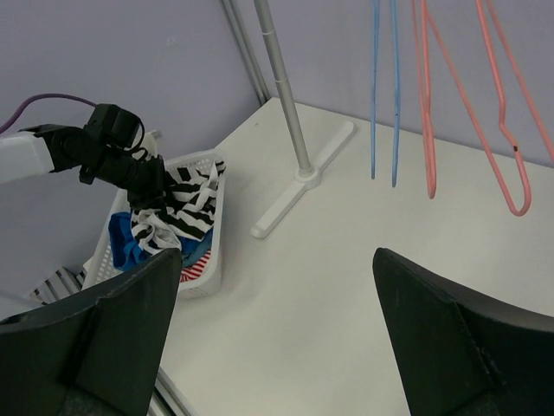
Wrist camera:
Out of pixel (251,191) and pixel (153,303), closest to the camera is pixel (153,303).
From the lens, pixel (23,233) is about 73.0cm away.
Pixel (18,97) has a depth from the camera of 63.2cm.
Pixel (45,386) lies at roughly 6.4cm from the camera.
